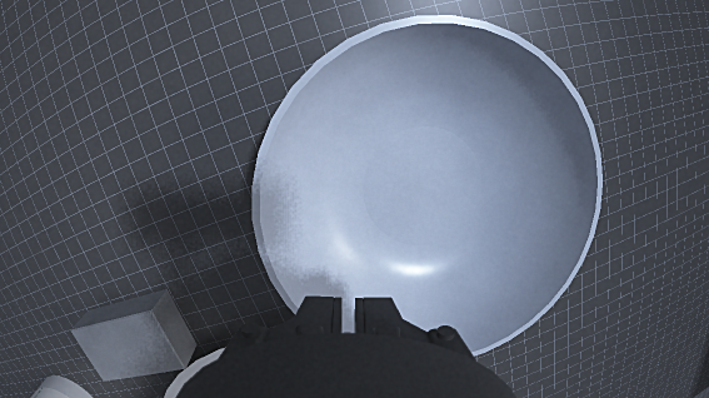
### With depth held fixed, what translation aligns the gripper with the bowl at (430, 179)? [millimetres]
Right: 39 mm; up: 23 mm.

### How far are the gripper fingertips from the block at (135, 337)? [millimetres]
About 137 mm.

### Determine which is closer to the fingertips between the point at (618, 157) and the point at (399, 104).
The point at (399, 104).

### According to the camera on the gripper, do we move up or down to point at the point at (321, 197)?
Up.

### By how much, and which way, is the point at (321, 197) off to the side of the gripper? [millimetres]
Left: 12 mm.

